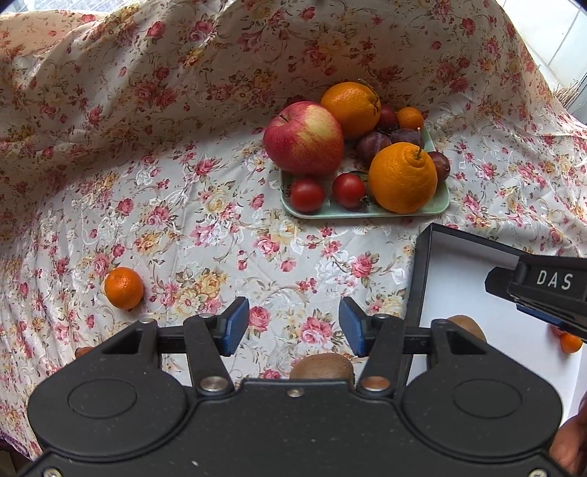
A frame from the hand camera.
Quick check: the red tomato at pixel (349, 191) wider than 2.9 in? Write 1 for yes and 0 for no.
0
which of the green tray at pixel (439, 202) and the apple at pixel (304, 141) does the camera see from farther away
The green tray.
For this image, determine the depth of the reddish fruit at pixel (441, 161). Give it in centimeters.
25.3 cm.
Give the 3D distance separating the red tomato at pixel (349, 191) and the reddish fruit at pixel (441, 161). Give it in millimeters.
109 mm.
